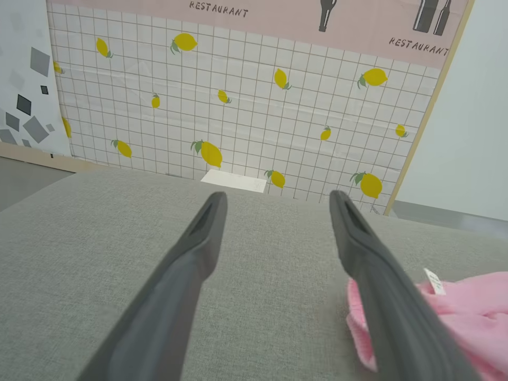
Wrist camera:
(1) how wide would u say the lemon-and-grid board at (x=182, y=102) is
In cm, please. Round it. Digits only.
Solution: 46
